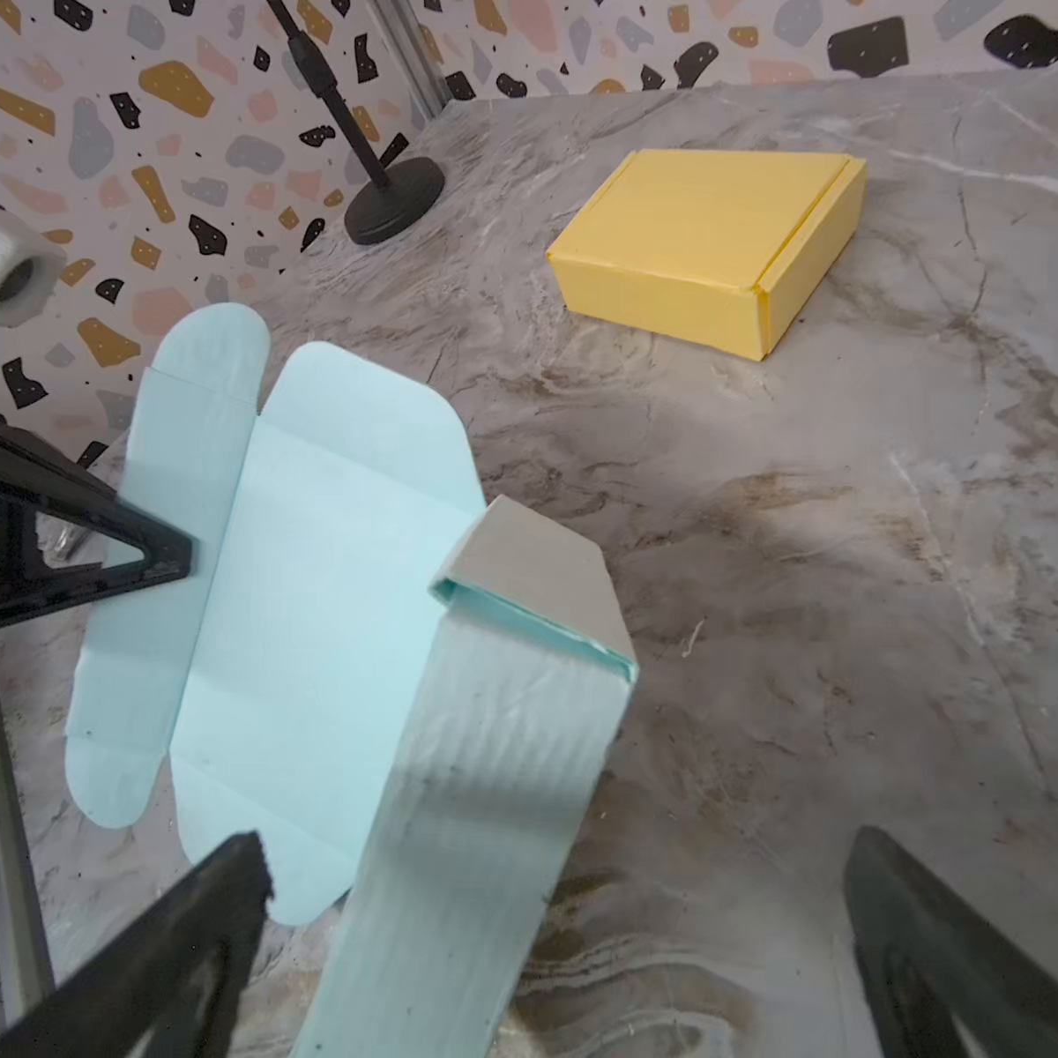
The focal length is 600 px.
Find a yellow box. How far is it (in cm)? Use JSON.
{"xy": [708, 248], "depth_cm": 32.1}
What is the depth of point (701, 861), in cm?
21.4
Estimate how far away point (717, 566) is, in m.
0.270
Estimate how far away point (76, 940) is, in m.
0.304
